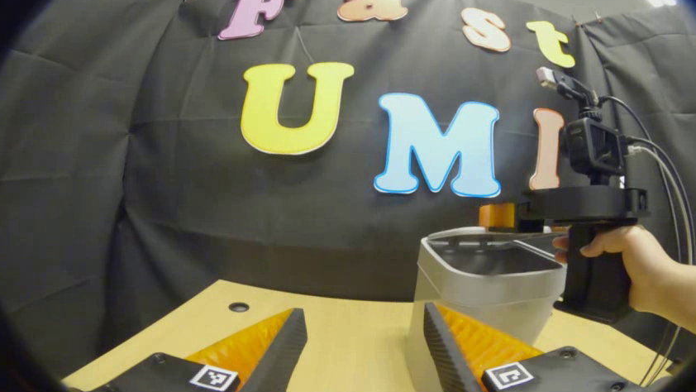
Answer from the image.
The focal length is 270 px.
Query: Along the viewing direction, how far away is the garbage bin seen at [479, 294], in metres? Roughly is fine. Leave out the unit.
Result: 0.29
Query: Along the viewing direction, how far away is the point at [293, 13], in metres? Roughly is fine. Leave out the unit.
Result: 0.77
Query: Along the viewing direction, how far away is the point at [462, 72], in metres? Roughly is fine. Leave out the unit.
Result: 0.74
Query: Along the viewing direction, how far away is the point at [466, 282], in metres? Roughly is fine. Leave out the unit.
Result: 0.30
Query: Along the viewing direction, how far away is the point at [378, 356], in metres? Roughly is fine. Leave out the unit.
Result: 0.50
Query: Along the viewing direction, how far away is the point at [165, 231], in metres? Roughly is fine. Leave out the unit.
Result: 0.86
